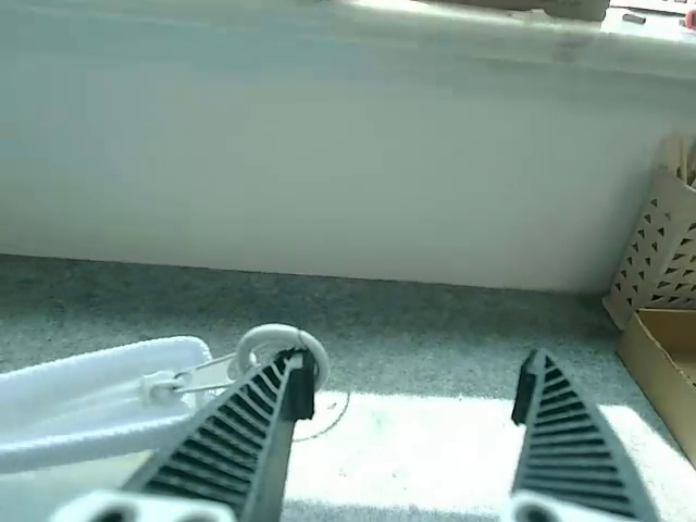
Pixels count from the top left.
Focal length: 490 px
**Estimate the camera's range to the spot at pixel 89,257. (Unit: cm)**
The spot at pixel 89,257 sits about 50.1 cm away.

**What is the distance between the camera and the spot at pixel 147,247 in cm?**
Close to 49.9 cm.

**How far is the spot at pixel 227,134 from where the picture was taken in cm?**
Roughly 44.6 cm.

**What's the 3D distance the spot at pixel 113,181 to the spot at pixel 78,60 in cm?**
Looks like 10.7 cm.

